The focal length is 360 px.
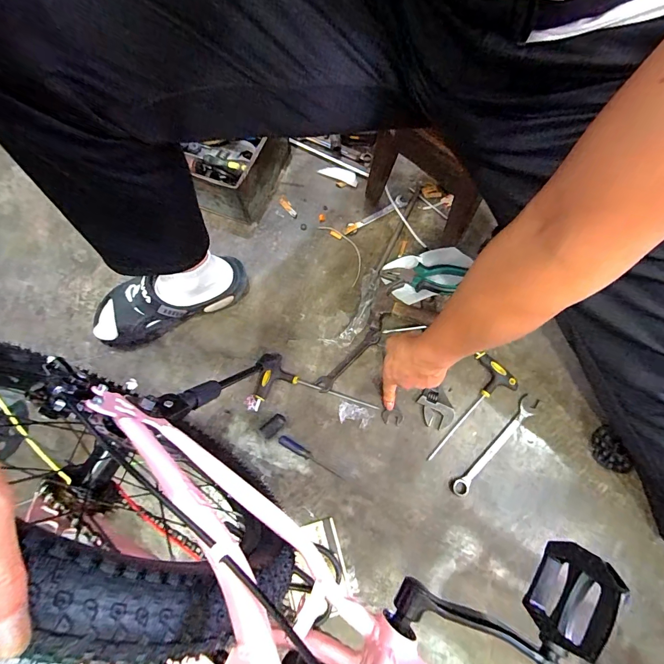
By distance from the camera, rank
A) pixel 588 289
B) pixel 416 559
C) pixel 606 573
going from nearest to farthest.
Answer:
pixel 588 289, pixel 606 573, pixel 416 559

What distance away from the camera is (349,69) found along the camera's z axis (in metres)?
0.325

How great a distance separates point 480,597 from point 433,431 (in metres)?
0.247

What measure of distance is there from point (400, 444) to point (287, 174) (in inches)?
23.29

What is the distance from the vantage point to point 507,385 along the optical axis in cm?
61.2

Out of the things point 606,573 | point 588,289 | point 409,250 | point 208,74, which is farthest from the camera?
point 409,250

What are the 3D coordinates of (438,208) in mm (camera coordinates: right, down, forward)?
(222, -255, 743)

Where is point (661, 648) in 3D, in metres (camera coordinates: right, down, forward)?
(0.485, 0.467, 0.525)

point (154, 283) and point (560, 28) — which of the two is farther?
point (154, 283)

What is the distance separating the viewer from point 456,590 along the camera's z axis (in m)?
0.547

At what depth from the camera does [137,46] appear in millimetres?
243

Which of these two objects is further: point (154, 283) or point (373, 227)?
point (373, 227)

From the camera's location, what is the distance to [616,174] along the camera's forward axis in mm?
201

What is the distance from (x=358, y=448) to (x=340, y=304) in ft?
0.851

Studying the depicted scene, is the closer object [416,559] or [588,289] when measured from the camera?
[588,289]

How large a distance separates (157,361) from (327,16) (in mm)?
564

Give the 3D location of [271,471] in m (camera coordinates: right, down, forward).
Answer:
(-0.100, 0.232, 0.594)

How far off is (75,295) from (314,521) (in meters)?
0.600

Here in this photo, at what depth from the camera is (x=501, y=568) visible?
545 mm

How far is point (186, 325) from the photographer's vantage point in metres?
0.657

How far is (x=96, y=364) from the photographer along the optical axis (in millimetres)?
636

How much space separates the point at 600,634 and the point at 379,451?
33.5 cm

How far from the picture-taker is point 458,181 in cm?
51.9
